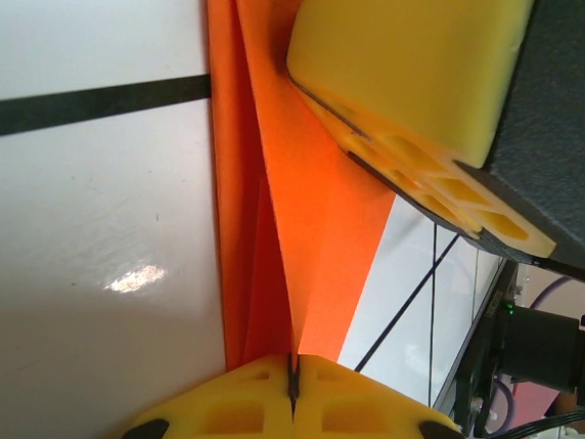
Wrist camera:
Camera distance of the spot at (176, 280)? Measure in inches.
3 inches

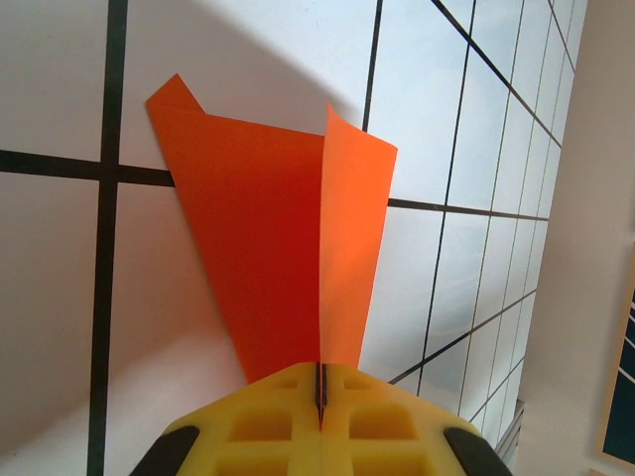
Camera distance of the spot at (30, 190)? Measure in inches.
3 inches

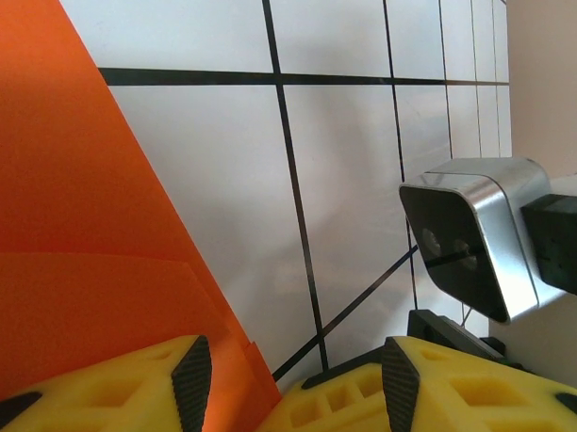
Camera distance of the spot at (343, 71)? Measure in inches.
6 inches

